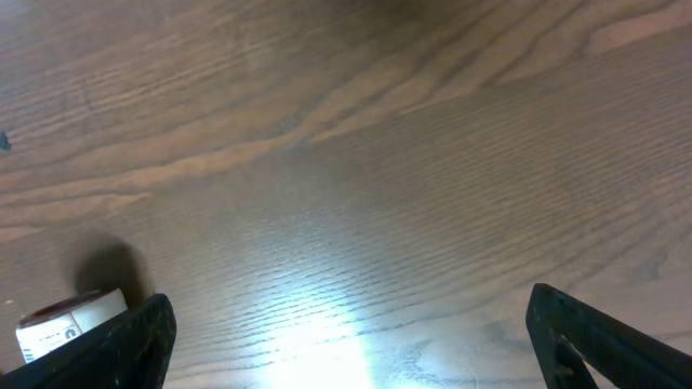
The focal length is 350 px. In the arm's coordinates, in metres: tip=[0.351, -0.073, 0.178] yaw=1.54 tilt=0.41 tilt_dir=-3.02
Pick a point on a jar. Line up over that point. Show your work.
Jar: at (65, 323)
Where the gripper would land: (359, 232)
Gap right in the image ≈ -0.199 m
Gap up in the image ≈ -0.058 m
Image right, in the arm's axes = (cos(yaw), sin(yaw)) = (cos(1.54), sin(1.54)) = (0.031, 1.000)
Image up, in the arm's axes = (-sin(yaw), cos(yaw)) = (-1.000, 0.031)
Move = gap right × image right + gap up × image up = -0.199 × (0.031, 1.000) + (-0.058) × (-1.000, 0.031) = (0.052, -0.201) m
Goal = tip + move = (0.351, -0.073) + (0.052, -0.201) = (0.403, -0.274) m
Length of the move = √(0.052² + (-0.201)²) = 0.208 m
Lined up already (within 0.02 m)? 0.208 ≥ 0.02, so no
